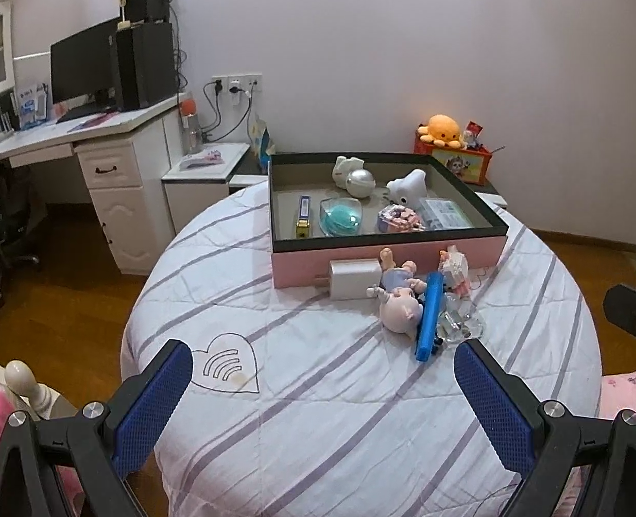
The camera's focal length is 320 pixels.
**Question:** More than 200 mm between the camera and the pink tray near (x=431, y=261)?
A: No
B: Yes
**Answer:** B: Yes

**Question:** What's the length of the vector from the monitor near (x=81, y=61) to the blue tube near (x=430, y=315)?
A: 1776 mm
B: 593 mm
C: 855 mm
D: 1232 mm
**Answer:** A: 1776 mm

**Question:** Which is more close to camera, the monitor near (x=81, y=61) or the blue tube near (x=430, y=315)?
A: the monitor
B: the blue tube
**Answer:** B: the blue tube

